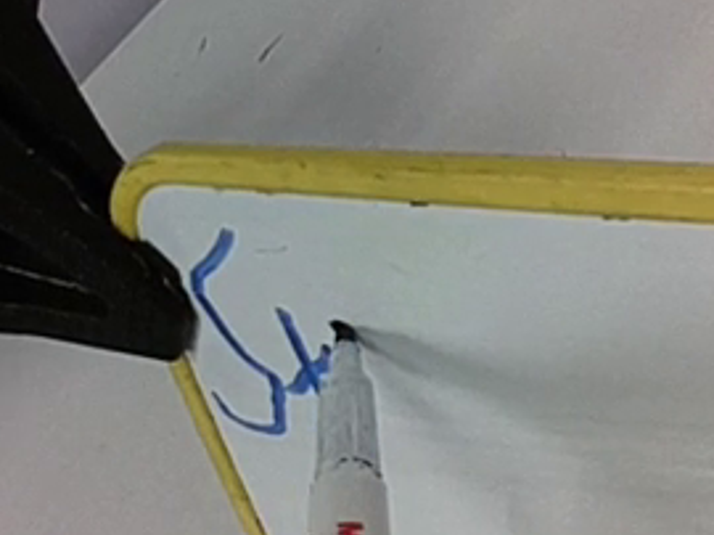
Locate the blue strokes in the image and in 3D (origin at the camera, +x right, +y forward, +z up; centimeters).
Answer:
(244, 350), at (-2.0, 16.4, -1.5)

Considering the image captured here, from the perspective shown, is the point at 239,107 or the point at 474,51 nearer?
the point at 474,51

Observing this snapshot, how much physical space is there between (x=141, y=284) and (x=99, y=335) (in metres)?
0.02

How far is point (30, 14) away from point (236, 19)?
0.43 meters

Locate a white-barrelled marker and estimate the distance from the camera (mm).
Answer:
(345, 496), 107 mm

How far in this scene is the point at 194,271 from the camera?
0.522ft

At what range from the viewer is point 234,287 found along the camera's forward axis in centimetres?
15.6

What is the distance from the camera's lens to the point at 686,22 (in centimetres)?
41.8

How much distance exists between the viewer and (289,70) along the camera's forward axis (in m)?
0.53

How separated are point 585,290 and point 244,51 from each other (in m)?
0.48

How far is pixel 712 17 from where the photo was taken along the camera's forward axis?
1.349ft

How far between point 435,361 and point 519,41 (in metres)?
0.35

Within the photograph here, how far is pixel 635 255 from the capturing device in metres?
0.11

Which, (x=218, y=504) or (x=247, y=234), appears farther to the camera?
(x=218, y=504)

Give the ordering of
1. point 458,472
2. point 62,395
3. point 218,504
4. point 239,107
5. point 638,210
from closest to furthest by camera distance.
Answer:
point 638,210 < point 458,472 < point 218,504 < point 62,395 < point 239,107

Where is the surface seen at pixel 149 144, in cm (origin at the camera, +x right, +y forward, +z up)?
(-12.8, 54.6, 7.4)

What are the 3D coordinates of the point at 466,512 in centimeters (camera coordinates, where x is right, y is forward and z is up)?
(2.0, 16.0, -4.4)

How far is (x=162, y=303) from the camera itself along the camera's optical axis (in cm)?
16.2

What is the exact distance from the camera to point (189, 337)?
0.552 feet
